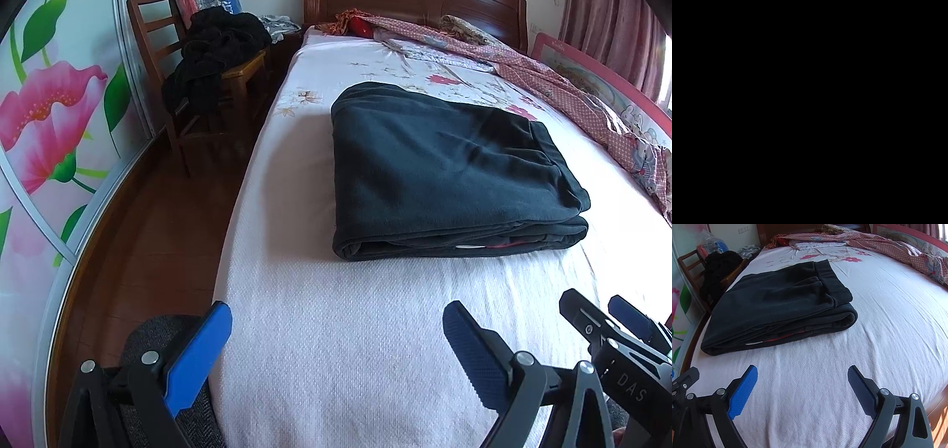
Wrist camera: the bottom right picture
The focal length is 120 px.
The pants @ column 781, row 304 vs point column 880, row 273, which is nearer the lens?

The pants @ column 781, row 304

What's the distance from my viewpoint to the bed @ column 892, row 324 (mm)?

Approx. 207 millimeters

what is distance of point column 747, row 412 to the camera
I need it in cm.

Approx. 13.4 centimeters

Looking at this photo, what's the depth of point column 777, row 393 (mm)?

Approx. 153 millimeters

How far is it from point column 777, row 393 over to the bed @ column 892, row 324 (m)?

Approx. 0.242 meters

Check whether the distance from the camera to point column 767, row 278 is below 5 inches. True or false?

False

